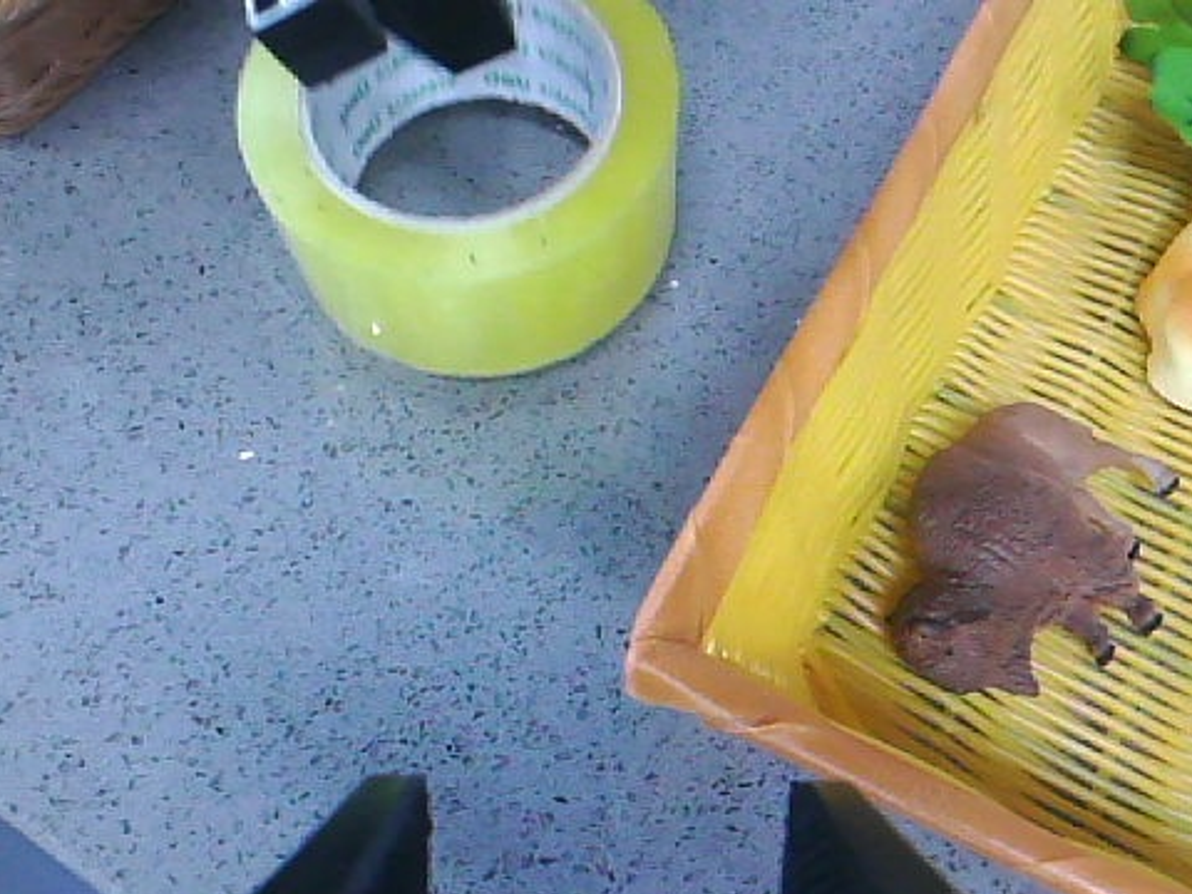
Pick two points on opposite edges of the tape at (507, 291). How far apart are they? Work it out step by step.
Real span ≈ 10.0 cm
Edges: (282, 227), (674, 159)
Span in pixels = sqrt((674 - 282)^2 + (227 - 159)^2) = 398 px
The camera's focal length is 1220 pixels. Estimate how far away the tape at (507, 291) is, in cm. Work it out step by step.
Distance from the camera = focal length * real span / span in pixels = 1220 * 10.0 / 398 = 30.7 cm
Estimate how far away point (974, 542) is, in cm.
28.2
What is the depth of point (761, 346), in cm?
35.7
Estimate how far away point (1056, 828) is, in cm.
28.1
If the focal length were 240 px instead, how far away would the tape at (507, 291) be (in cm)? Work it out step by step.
Distance from the camera = focal length * real span / span in pixels = 240 * 10.0 / 398 = 6.0 cm
